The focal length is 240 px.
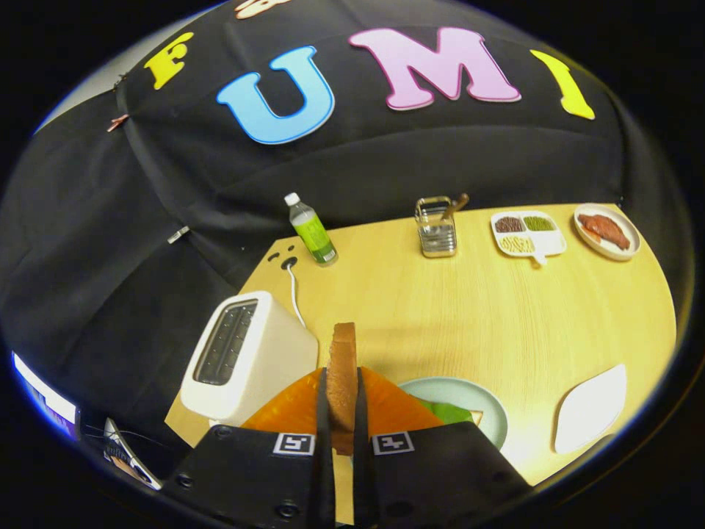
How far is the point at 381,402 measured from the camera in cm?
9.4

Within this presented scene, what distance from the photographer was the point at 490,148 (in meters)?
0.466

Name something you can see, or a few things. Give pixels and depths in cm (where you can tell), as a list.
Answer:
- bread slice [342,367]
- white toaster [247,356]: 22.0 cm
- wooden worktop [493,316]: 33.3 cm

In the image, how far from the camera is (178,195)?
0.753 metres

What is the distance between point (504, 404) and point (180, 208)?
1.163 meters

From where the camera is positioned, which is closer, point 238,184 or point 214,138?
point 214,138

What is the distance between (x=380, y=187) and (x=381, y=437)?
657 millimetres

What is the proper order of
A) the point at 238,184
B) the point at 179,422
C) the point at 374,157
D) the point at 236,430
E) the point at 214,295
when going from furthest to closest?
the point at 214,295 > the point at 238,184 > the point at 374,157 > the point at 179,422 > the point at 236,430

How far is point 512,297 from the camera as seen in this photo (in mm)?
343

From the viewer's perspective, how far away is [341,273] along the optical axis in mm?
562

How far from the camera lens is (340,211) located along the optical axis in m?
0.724

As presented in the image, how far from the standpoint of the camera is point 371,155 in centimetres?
56.9

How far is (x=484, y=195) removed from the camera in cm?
56.5

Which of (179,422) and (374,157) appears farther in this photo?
(374,157)

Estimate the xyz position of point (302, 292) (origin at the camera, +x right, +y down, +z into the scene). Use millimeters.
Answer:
(-116, 76, 554)

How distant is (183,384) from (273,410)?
0.223 meters

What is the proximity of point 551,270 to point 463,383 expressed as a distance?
0.305 meters

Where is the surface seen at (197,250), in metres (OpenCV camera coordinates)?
(-0.657, -0.077, 0.871)
